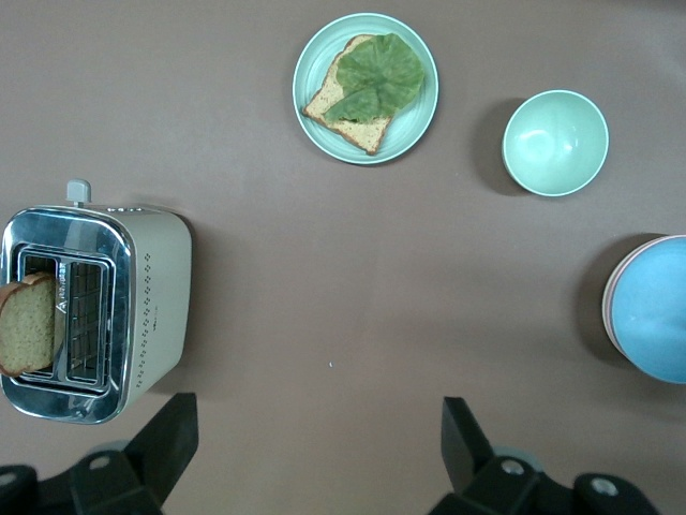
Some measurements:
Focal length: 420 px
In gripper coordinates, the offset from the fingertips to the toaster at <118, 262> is 241 mm left, 36 mm up and 294 mm forward.
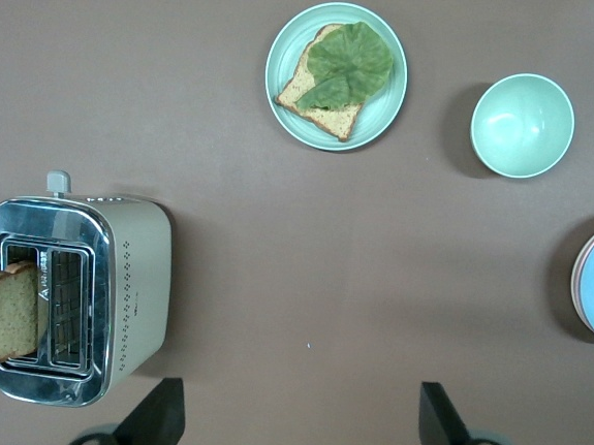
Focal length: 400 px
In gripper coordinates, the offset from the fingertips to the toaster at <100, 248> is 247 mm left, 41 mm up and 291 mm forward.
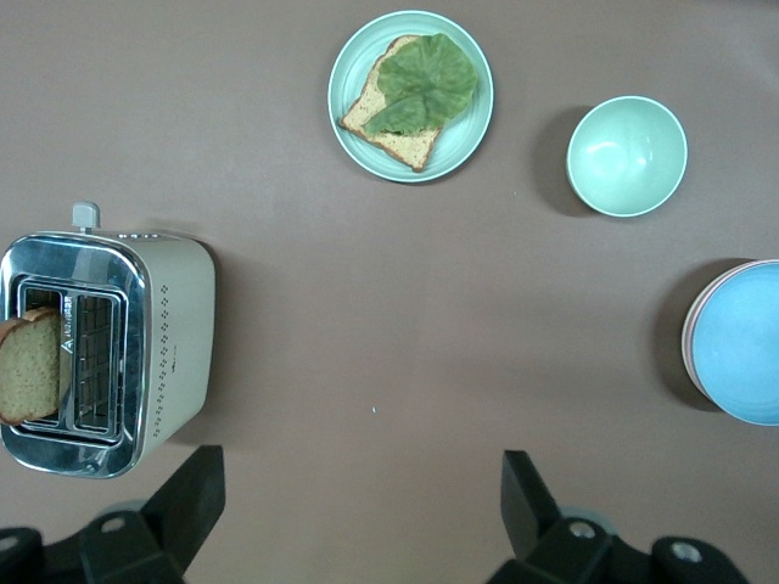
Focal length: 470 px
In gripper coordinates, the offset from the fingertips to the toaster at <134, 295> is 241 mm left, 39 mm up and 295 mm forward.
